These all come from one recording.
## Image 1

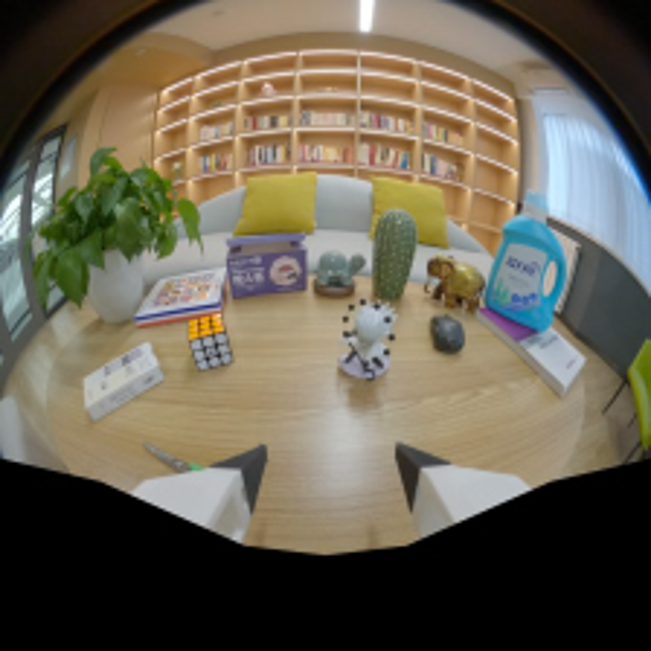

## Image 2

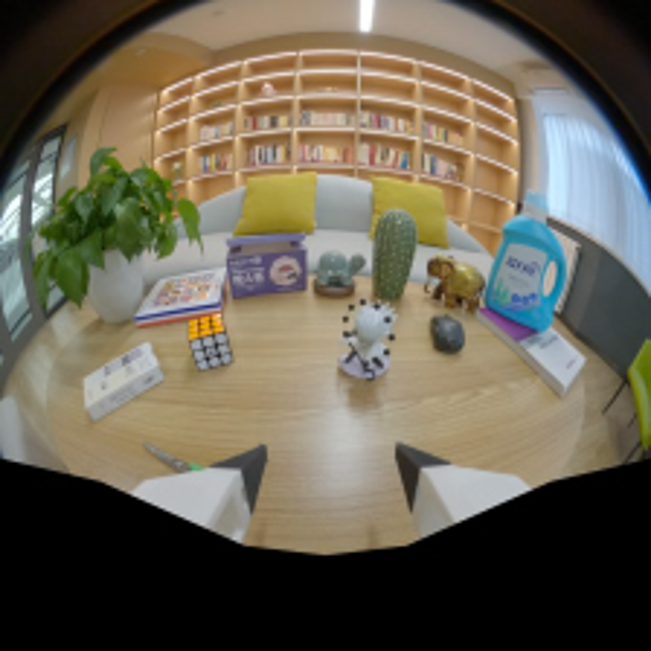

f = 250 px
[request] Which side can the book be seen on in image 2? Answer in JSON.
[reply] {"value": "left"}
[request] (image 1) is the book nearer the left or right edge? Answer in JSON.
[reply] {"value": "left"}
